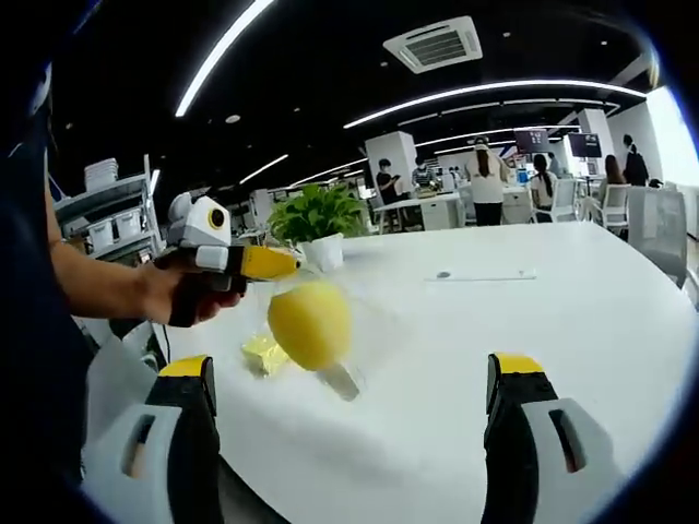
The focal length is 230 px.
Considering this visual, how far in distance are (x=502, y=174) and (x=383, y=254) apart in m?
2.346

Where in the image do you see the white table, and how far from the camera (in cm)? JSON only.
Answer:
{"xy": [525, 328], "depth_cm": 28.1}

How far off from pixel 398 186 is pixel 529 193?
2673 millimetres

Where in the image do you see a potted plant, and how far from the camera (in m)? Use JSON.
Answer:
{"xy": [317, 224], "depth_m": 0.786}

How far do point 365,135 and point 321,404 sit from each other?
6193mm

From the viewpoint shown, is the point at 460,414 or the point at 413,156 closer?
the point at 460,414

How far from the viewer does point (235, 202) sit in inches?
222.46

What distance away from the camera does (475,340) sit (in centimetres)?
30.5

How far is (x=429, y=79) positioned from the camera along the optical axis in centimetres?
262.1

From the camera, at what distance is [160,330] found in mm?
595

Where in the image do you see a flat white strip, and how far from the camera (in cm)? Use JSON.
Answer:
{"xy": [481, 274], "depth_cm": 51.3}

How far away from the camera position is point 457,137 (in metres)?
5.363

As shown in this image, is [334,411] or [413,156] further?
[413,156]

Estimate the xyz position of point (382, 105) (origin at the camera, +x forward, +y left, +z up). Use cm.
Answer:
(356.2, -58.1, 281.9)

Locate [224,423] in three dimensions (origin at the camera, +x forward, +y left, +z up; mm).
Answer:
(229, 183, -239)

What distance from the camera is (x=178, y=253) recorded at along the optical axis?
0.189 metres

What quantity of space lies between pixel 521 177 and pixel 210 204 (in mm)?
5595

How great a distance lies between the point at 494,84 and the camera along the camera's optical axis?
7.751 ft

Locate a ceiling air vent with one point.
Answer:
(436, 47)

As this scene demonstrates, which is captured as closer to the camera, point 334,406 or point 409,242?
point 334,406

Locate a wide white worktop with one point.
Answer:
[568, 328]

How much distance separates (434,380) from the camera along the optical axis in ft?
0.846
